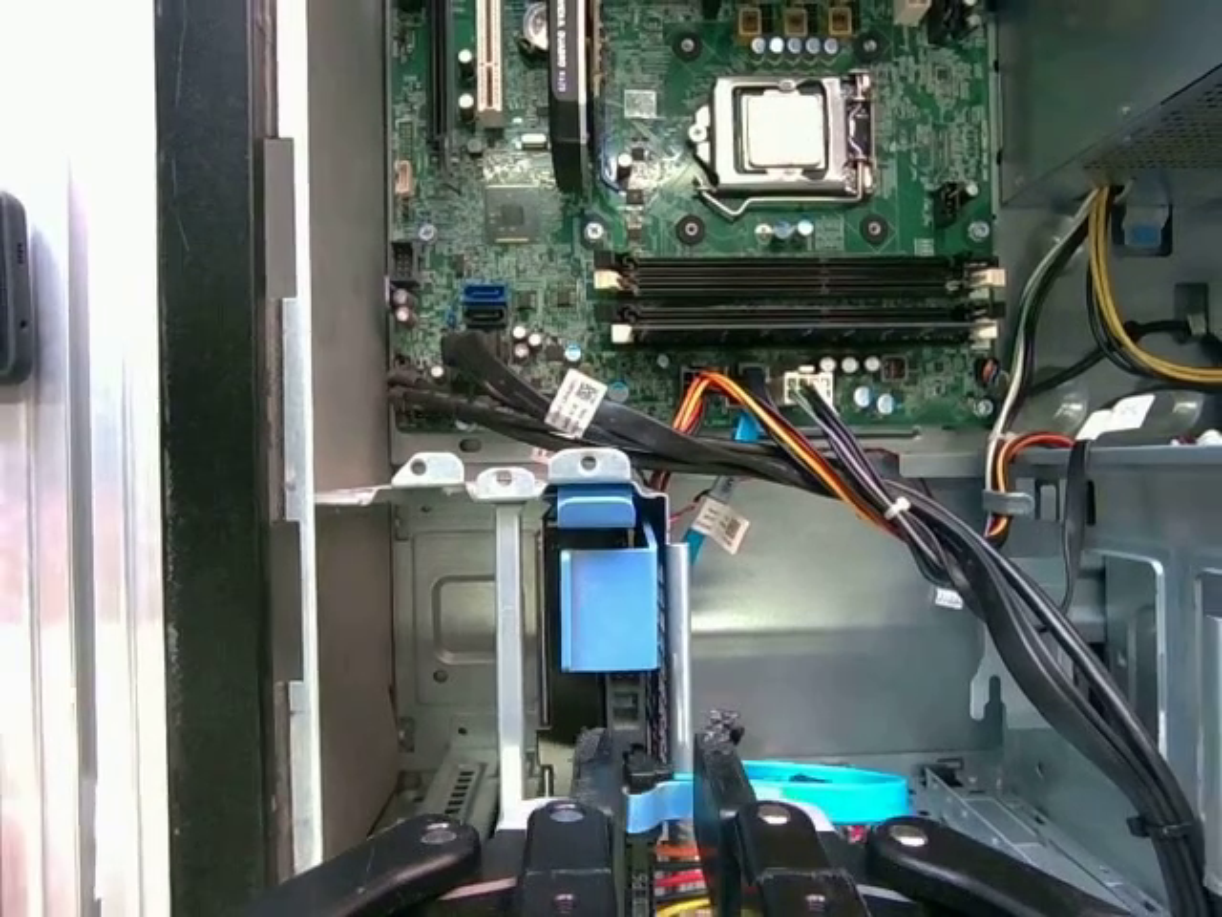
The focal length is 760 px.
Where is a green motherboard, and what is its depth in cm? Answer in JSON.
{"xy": [482, 214], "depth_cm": 30.0}
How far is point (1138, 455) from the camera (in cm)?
22.3
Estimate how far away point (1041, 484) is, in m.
0.270
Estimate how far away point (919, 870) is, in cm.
10.0
